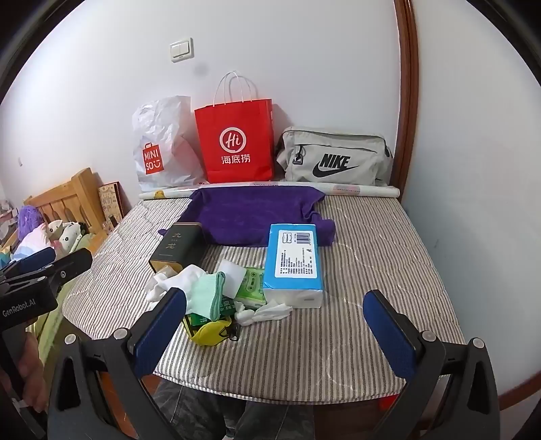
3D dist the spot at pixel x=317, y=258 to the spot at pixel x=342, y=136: 17.1 inches.
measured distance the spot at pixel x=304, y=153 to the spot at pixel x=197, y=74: 19.1 inches.
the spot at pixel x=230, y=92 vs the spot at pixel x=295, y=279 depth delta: 11.6 inches.
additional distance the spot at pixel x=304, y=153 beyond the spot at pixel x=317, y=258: 10.3 inches.
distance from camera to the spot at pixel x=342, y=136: 22.6 inches.
